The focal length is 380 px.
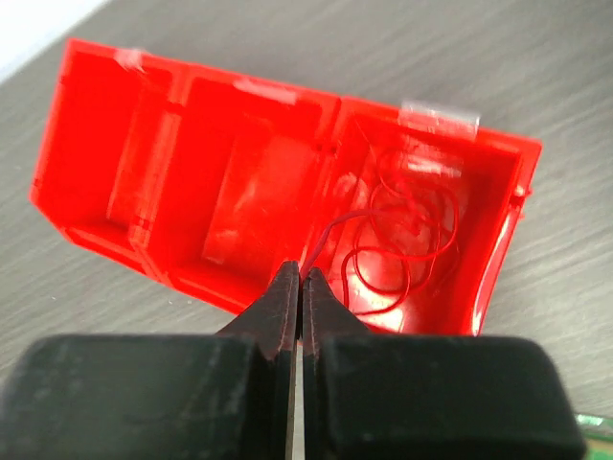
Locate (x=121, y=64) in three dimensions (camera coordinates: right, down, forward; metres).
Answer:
(-0.148, -0.130, 0.293)

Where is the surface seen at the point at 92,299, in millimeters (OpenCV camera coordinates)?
(-228, 74, 393)

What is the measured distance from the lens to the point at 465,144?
0.731ft

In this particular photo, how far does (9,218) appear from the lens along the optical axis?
1.420 feet

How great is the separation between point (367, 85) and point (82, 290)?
35.5 centimetres

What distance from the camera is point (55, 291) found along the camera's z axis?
0.409 m

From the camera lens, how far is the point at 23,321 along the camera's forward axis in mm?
422

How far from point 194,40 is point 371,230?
0.253 metres

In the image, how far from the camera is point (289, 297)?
10.6 centimetres

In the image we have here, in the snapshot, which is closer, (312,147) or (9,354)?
(312,147)

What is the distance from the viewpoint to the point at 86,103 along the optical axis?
0.326 metres

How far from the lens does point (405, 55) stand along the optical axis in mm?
304

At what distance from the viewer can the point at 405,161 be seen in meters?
0.298

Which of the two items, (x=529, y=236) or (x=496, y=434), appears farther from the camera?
(x=529, y=236)

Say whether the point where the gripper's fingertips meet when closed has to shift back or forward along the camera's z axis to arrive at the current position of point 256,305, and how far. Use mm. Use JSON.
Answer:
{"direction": "back", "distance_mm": 49}

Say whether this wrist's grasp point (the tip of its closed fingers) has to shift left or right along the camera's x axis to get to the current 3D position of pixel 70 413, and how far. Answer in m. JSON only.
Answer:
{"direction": "left", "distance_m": 0.017}

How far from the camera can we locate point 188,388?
0.032 m

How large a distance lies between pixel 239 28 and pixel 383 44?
0.137 meters

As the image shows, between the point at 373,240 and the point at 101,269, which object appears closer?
the point at 373,240

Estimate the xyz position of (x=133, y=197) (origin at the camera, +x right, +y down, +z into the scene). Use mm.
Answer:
(-175, -32, 376)

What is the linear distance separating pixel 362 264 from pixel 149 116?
0.828 feet

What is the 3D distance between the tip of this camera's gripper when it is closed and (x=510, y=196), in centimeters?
13.6

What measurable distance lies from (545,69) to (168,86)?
0.295 meters

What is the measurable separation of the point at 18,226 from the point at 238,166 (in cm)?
28.9

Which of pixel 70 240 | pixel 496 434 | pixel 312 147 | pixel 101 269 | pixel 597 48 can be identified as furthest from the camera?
pixel 101 269

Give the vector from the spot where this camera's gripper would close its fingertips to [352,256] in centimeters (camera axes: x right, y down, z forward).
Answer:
(4.0, 0.4, 16.0)

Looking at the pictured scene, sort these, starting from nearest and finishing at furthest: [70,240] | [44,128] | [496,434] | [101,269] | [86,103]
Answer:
[496,434], [86,103], [70,240], [101,269], [44,128]
